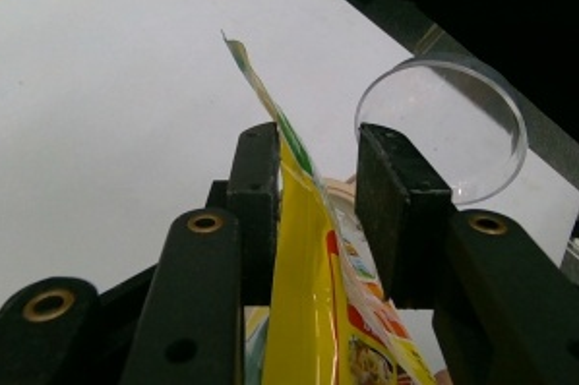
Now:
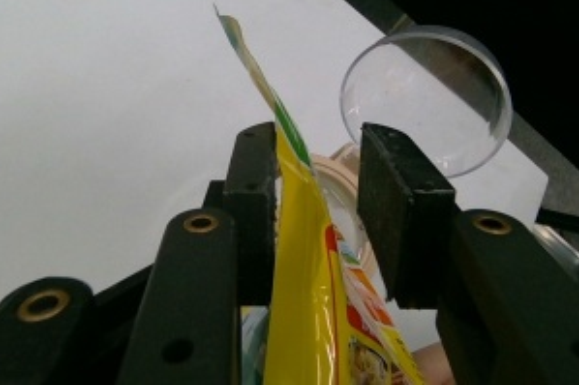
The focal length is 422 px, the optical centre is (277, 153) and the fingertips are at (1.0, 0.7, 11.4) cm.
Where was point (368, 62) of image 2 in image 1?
[387, 85]
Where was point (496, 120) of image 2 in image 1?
[517, 137]
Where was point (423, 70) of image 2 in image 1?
[447, 88]
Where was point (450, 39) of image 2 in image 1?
[462, 68]
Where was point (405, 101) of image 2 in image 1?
[427, 121]
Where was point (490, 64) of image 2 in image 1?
[502, 91]
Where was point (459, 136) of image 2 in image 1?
[486, 154]
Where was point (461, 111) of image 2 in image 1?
[488, 128]
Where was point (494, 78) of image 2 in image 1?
[507, 103]
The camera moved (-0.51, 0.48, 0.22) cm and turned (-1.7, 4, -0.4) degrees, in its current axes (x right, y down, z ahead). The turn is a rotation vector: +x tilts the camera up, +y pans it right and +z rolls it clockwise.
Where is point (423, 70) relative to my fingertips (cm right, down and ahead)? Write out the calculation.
Same point in image 1: (447, 88)
Lens distortion: small
With the camera's turn undone = (447, 88) rotated by (1.7, -4, 0.4) degrees = (415, 78)
Disparity in x = 415 − 423 = -8 px, too small to triangulate
Estimated depth ≈ 19.6 cm
Right of the camera = (x − centre x) × depth ÷ focal length = (423 − 277) × 19.6 ÷ 422 = 6.8 cm
Down from the camera = (y − centre y) × depth ÷ focal length = (70 − 153) × 19.6 ÷ 422 = -3.9 cm
Offset = (right, down, depth) − fingertips = (6.8, -3.9, 19.6) − (1.0, 0.7, 11.4) = (5.8, -4.6, 8.2) cm
Would the fingertips close on that exact spot? no
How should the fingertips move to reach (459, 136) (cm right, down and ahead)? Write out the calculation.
Same point in image 1: (486, 154)
Lens distortion: small
With the camera's turn undone = (486, 154) rotated by (1.7, -4, 0.4) degrees = (451, 143)
Disparity in x = 451 − 459 = -8 px, too small to triangulate
Estimated depth ≈ 20.4 cm
Right of the camera = (x − centre x) × depth ÷ focal length = (459 − 277) × 20.4 ÷ 422 = 8.8 cm
Down from the camera = (y − centre y) × depth ÷ focal length = (136 − 153) × 20.4 ÷ 422 = -0.8 cm
Offset = (right, down, depth) − fingertips = (8.8, -0.8, 20.4) − (1.0, 0.7, 11.4) = (7.8, -1.5, 9.0) cm
Would the fingertips close on that exact spot? no
